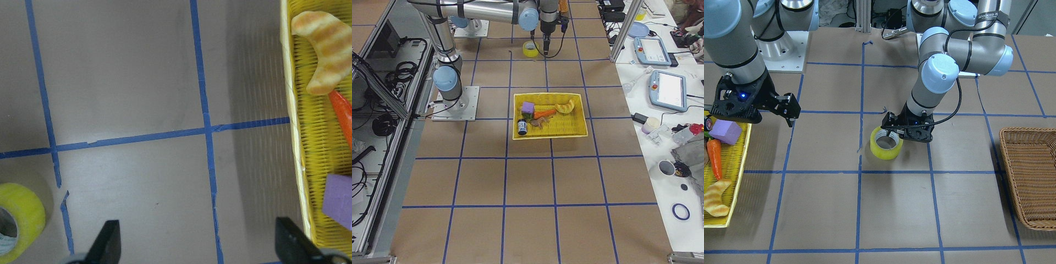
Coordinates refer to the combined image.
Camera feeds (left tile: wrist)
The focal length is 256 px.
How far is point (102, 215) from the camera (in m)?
0.411
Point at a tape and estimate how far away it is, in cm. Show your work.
Pixel: (19, 219)
Endpoints: (23, 186), (23, 252)
Size in the image = 252 − 186 = 66 px
Actual size ≈ 9.7 cm
Distance from the camera = focal length × actual size ÷ size in the image = 256 × 9.7 ÷ 66 = 37.6 cm
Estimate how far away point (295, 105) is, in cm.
31.8
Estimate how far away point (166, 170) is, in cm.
39.9
